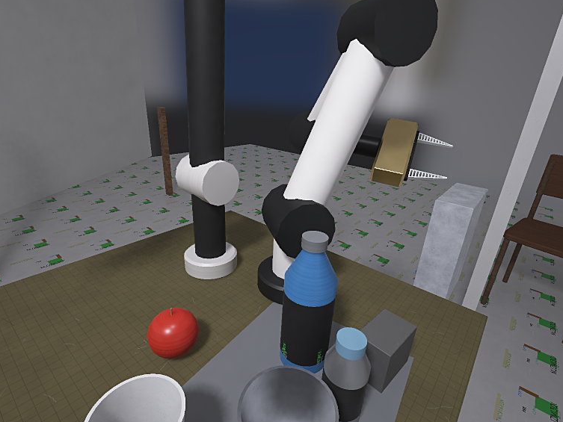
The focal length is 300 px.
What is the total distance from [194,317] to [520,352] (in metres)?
1.72

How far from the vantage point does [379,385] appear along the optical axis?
35.5cm

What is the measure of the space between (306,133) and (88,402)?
501 millimetres

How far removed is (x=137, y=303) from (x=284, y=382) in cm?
30.5

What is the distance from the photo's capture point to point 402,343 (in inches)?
13.94

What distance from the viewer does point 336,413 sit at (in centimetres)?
25.4

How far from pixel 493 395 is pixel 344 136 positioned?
4.577 ft

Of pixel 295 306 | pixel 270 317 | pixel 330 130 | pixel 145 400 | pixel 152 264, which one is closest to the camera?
pixel 145 400

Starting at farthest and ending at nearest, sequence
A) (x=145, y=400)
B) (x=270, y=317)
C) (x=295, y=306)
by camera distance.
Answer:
(x=270, y=317)
(x=295, y=306)
(x=145, y=400)

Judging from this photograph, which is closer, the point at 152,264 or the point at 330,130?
the point at 330,130

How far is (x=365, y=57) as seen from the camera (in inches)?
15.98

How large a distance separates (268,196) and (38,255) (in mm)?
2207

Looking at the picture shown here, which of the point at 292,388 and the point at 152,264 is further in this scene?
the point at 152,264

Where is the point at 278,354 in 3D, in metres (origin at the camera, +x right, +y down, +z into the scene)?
(-0.004, 0.194, 0.404)

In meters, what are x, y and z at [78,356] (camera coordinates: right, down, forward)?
(-0.262, 0.189, 0.389)

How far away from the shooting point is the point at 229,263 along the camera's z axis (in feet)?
1.85

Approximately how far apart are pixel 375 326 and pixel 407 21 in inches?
15.22

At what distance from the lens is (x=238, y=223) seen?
0.79 metres

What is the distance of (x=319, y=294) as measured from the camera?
331 mm

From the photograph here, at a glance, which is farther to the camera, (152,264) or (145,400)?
(152,264)

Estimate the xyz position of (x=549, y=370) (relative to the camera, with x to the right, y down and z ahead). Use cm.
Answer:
(121.4, 72.0, 133.7)

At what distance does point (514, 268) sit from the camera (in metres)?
2.15

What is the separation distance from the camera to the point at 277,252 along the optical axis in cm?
49.9
